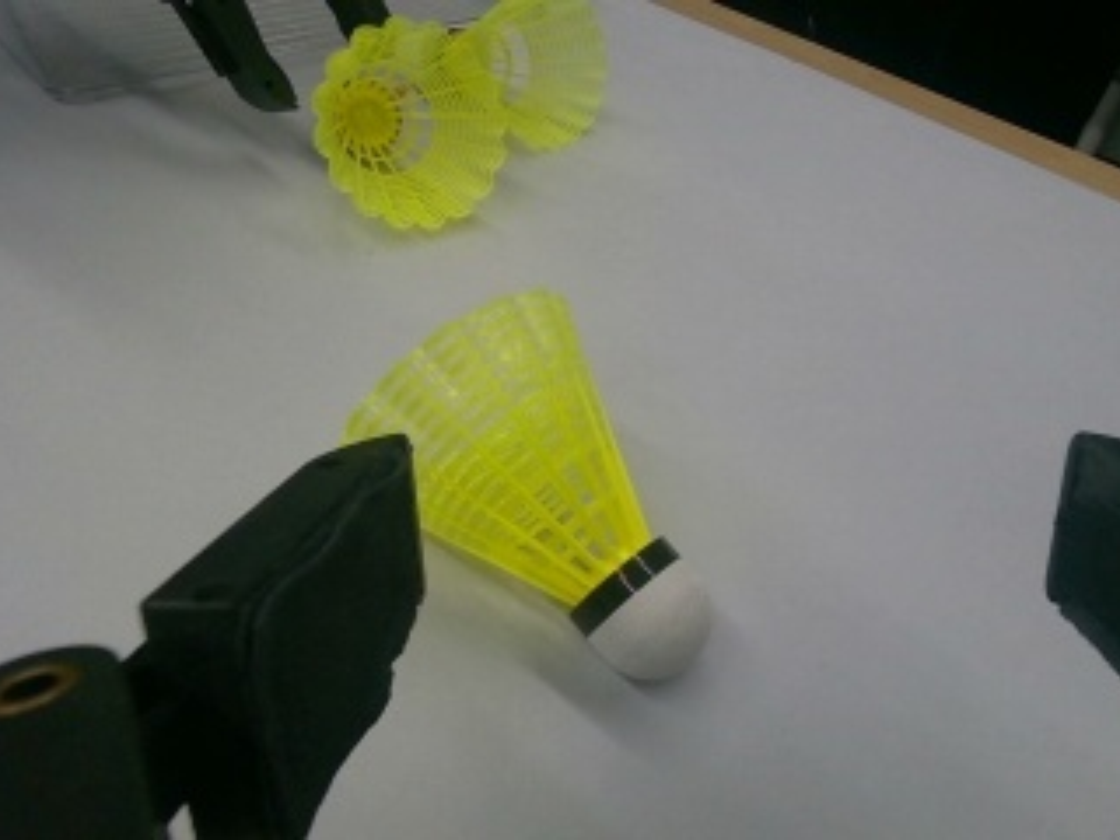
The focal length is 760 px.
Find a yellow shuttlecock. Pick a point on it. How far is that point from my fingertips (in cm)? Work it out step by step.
Where the fingertips would meet: pixel (727, 464), depth ≈ 11.2 cm
Yellow shuttlecock: pixel (491, 397), depth ≈ 15.0 cm
Ahead = object depth − fingertip depth = 15.0 − 11.2 = 3.8 cm
Right of the fingertips ≈ -4.3 cm
Down from the fingertips ≈ -1.1 cm
Straight-line distance = √(ahead² + right² + down²) = √(3.8² + (-4.3)² + (-1.1)²) = 5.8 cm
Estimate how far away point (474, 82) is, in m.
0.268
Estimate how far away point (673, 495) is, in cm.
20.2
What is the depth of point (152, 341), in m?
0.215
